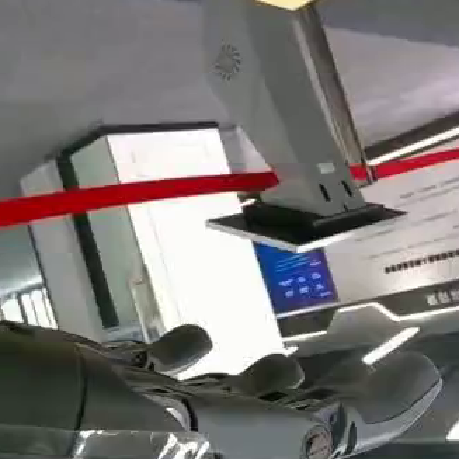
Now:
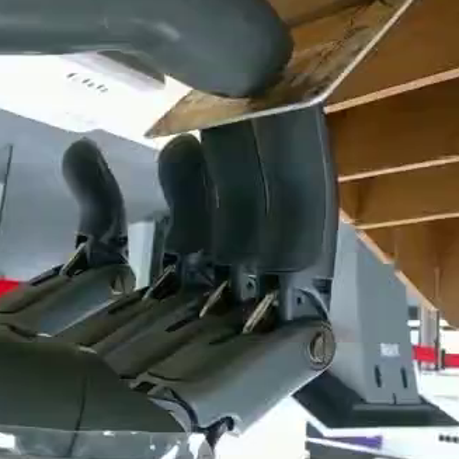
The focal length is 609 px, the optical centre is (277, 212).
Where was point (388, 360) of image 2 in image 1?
[327, 176]
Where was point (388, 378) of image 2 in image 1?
[333, 191]
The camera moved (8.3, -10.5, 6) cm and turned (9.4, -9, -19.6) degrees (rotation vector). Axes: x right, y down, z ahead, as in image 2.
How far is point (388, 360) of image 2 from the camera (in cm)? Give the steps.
Same point in image 1: (327, 176)
Lens distortion: small
Without the rotation = (327, 176) rotated by (-9.4, 9, 19.6) degrees = (417, 311)
Shift in y = 311 - 360 = -49 px
Pixels from centre = 311 - 212 = 99 px
Depth = (focal length · move down - pixels from centre · move ahead) / shift = (609 · (-10.5) - 99 · 6) / (-49) = (-6394.5 - 594) / (-49) = -6988.5 / (-49) = 142.6 cm
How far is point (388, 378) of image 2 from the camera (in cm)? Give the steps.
Same point in image 1: (333, 191)
Lens distortion: small
Without the rotation = (333, 191) rotated by (-9.4, 9, 19.6) degrees = (418, 328)
Shift in y = 328 - 378 = -50 px
Pixels from centre = 328 - 212 = 116 px
Depth = (focal length · move down - pixels from centre · move ahead) / shift = (609 · (-10.5) - 116 · 6) / (-50) = (-6394.5 - 696) / (-50) = -7090.5 / (-50) = 141.8 cm
